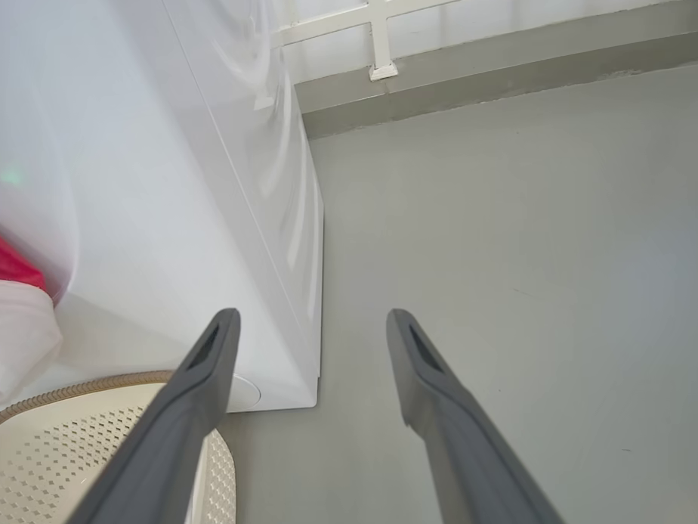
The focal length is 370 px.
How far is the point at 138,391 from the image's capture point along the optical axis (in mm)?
372

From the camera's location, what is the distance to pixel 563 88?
0.984 meters

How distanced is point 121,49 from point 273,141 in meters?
0.249

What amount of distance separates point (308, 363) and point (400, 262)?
27.4 centimetres

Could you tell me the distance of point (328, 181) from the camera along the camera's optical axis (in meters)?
0.867

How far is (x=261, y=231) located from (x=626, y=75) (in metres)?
1.061

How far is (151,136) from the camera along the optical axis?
0.656 feet

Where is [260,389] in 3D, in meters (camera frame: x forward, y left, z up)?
(0.401, 0.099, -0.143)

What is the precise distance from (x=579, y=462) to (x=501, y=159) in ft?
1.917

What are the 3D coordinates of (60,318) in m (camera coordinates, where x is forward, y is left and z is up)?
(0.303, 0.263, -0.051)

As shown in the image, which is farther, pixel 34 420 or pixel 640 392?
pixel 640 392

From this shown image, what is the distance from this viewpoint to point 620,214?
2.080 feet

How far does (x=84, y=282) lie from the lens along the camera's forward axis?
27.4 cm

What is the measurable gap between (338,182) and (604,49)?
27.02 inches

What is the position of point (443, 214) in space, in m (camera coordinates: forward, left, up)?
(0.709, -0.167, 0.085)

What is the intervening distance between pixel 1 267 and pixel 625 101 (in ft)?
3.662

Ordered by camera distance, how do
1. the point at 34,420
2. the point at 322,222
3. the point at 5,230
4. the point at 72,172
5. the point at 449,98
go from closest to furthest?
the point at 72,172 < the point at 5,230 < the point at 34,420 < the point at 322,222 < the point at 449,98

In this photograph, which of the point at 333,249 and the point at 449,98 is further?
the point at 449,98

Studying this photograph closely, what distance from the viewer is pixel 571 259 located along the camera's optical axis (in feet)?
1.916

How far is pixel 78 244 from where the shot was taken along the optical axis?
0.249m

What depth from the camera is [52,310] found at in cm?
26.8

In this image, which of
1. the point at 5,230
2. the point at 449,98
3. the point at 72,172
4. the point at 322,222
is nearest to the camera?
the point at 72,172

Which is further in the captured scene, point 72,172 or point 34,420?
point 34,420
